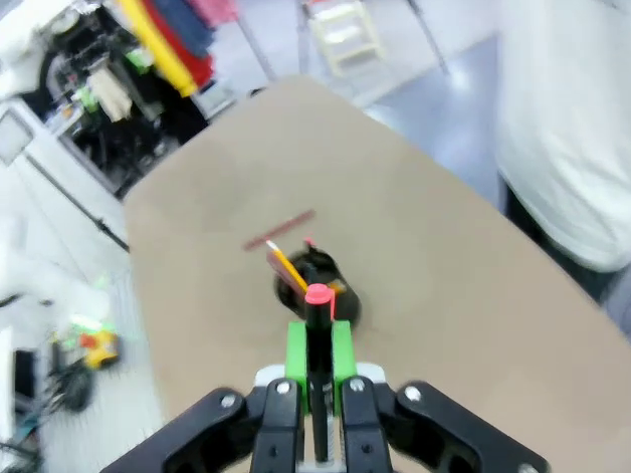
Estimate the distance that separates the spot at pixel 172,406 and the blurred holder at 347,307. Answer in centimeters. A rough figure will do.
~33 cm
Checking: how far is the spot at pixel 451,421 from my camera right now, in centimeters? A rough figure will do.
It's about 9 cm away.
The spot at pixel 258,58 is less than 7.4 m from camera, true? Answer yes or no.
yes
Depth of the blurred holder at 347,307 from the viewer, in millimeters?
461 mm from the camera.
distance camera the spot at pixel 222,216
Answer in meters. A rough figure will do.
Around 0.71 m.
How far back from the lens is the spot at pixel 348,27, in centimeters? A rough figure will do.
Close to 278 cm.
